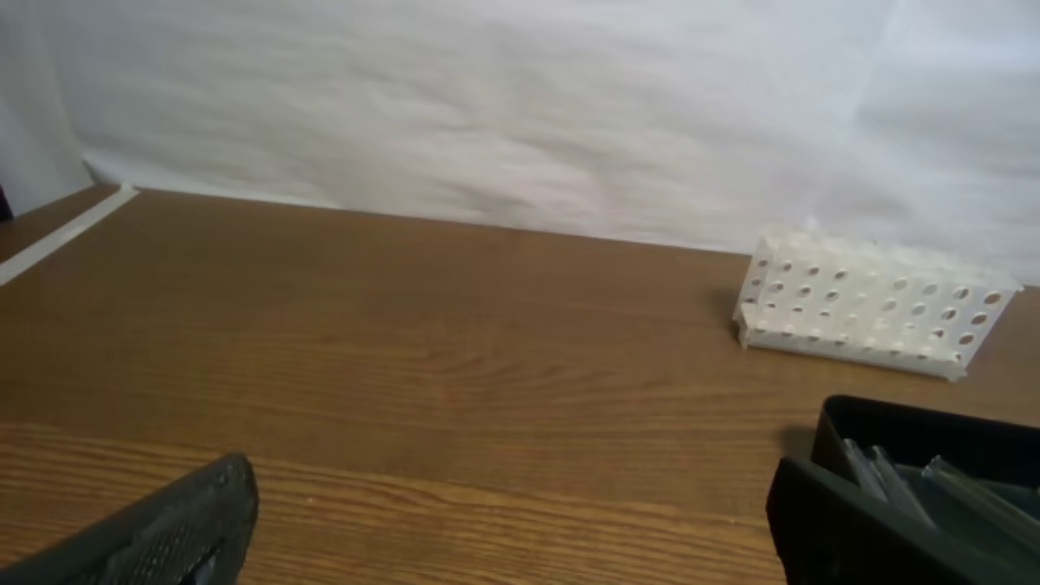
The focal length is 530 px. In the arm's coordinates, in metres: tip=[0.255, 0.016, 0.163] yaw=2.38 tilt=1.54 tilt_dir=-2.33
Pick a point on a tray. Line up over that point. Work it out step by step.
Tray: at (845, 426)
Going straight down, the gripper lands: below the picture
Gap right in the picture ~ 0.218 m
Gap up in the picture ~ 0.202 m
Picture right, in the arm's axes = (cos(yaw), sin(yaw)) = (cos(2.38), sin(2.38)) = (-0.724, 0.690)
Picture up, in the arm's axes = (-sin(yaw), cos(yaw)) = (-0.690, -0.724)
Move = gap right * picture right + gap up * picture up = 0.218 * (-0.724, 0.690) + 0.202 * (-0.690, -0.724) = (-0.297, 0.004) m
New position = tip + move = (0.255, 0.016) + (-0.297, 0.004) = (-0.042, 0.020) m
Distance to move = sqrt((-0.297)**2 + 0.004**2) = 0.297 m
Lined up to begin with (within 0.02 m)? 0.297 >= 0.02, so no
